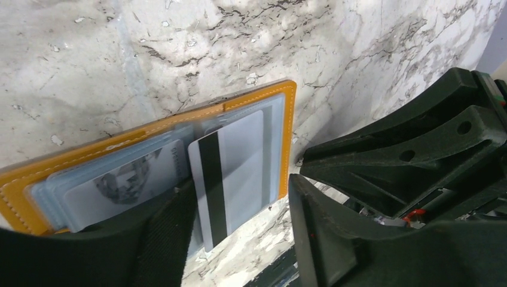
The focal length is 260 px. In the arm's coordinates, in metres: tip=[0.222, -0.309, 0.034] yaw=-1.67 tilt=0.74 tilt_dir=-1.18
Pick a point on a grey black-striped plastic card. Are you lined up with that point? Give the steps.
Grey black-striped plastic card: at (230, 168)
Spot straight below the gripper: (230, 168)
Offset right in the image ≈ 0.000 m
Offset up in the image ≈ -0.001 m
Image right, in the arm's axes = (cos(yaw), sin(yaw)) = (cos(-1.67), sin(-1.67)) = (-0.099, -0.995)
Image up, in the arm's axes = (-sin(yaw), cos(yaw)) = (0.995, -0.099)
Move = offset right · image right + offset up · image up = 0.000 · (-0.099, -0.995) + (-0.001) · (0.995, -0.099) = (-0.001, 0.000) m
Target = tip + move = (0.222, -0.309) + (-0.001, 0.000) = (0.221, -0.309) m
Distance to move = √((-0.001)² + 0.000²) = 0.001 m
Lined up (within 0.02 m)? 0.001 < 0.02, so yes
